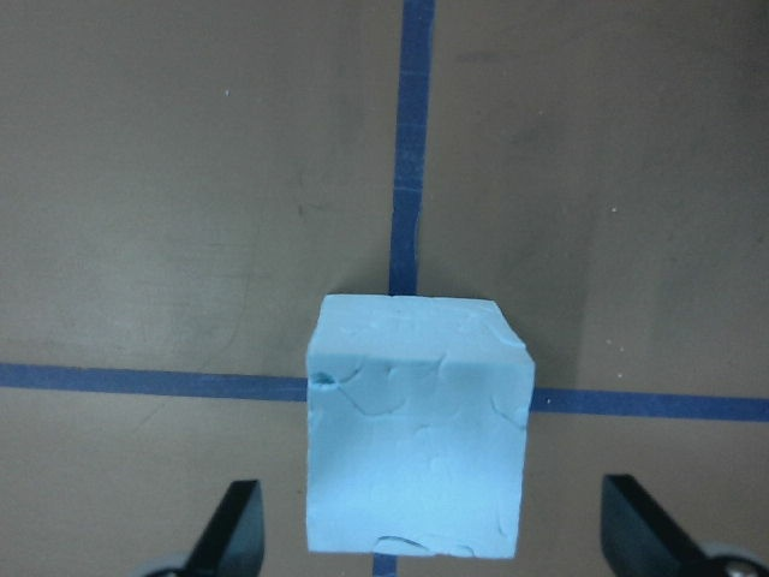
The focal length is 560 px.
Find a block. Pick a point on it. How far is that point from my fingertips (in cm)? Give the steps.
Where the fingertips would meet: at (428, 489), depth: about 16.0 cm
Block: at (421, 381), depth: about 14.5 cm
Ahead = object depth - fingertip depth = 14.5 - 16.0 = -1.5 cm
Right of the fingertips: about -0.3 cm
Down from the fingertips: about -3.3 cm
Distance = sqrt(ahead^2 + right^2 + down^2) = sqrt((-1.5)^2 + (-0.3)^2 + (-3.3)^2) = 3.6 cm
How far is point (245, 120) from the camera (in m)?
0.18
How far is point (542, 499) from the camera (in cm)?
22.4
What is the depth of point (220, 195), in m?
0.19
